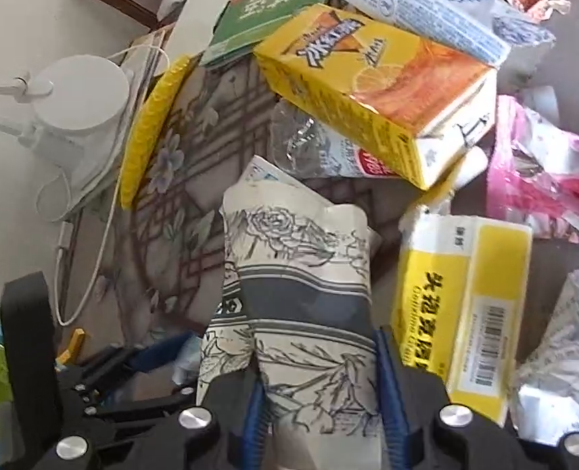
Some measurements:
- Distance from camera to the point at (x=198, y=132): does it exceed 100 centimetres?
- nope
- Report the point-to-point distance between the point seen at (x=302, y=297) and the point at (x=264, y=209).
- 3 centimetres
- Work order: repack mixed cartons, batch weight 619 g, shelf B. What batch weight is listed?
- The listed batch weight is 619 g.
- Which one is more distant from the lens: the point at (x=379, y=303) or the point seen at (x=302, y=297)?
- the point at (x=379, y=303)
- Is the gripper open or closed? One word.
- Closed
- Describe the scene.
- A gripper with dark fingers is around a cream item with black floral drawings and a dark band. Around it on a patterned surface are yellow boxes, one with an orange fruit picture, along with a clear plastic item, pink packaging and silvery wrapping. A yellow bumpy stick-like item and a white round object with cables are on the left.
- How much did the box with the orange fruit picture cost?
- I can't tell its price from the photo.
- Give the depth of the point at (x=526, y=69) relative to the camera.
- 18 centimetres
